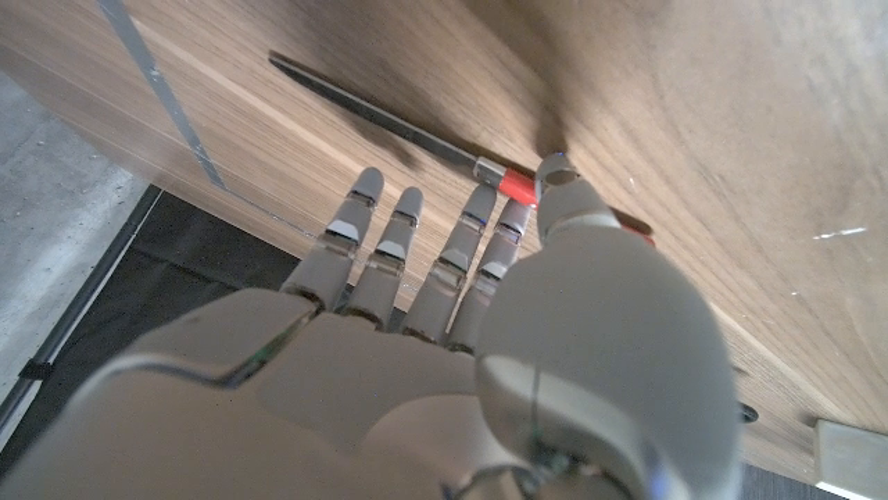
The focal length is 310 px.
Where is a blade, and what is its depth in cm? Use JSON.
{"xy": [454, 154], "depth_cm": 15.4}
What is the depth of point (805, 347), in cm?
19.9
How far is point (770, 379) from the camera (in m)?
0.264
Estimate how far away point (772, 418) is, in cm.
36.1
